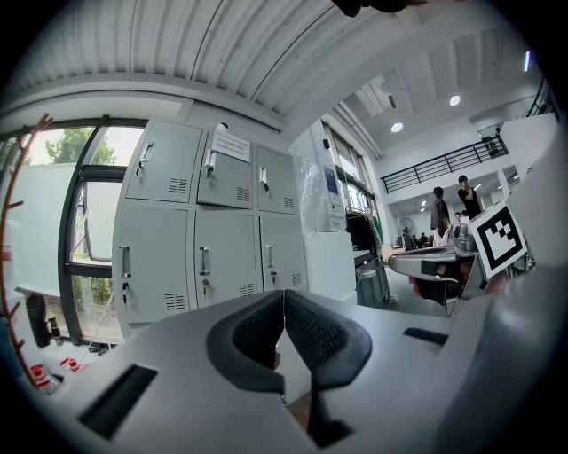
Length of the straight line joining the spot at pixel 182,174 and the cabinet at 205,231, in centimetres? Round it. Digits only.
28
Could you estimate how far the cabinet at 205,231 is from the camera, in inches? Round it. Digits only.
19
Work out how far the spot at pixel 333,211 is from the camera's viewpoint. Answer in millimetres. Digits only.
2076
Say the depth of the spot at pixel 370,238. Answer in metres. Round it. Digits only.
2.21
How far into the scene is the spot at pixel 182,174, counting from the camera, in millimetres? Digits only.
474
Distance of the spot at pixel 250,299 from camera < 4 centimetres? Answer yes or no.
No.
